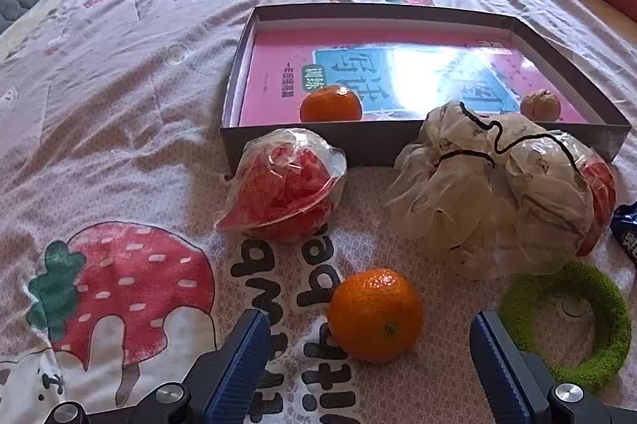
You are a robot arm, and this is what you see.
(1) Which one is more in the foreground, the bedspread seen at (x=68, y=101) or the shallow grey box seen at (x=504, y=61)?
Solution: bedspread
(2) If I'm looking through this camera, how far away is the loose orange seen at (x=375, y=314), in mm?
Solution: 152
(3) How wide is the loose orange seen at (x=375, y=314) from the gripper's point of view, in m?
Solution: 0.040
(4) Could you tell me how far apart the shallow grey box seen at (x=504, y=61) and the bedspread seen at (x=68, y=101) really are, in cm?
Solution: 43.1
